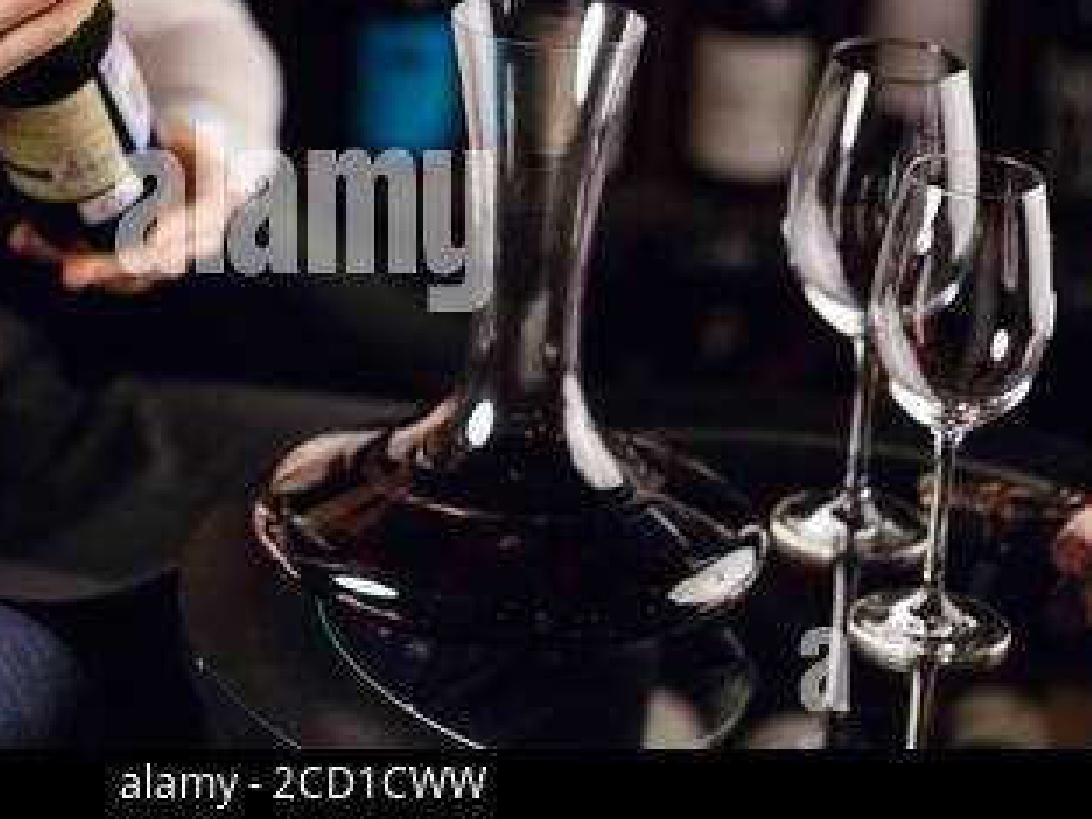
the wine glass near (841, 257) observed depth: 154.5 cm
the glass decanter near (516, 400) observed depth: 150.9 cm
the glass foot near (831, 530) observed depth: 158.0 cm
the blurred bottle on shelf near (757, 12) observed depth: 247.7 cm
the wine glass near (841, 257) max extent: 22.0 cm
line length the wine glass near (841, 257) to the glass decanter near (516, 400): 15.7 cm
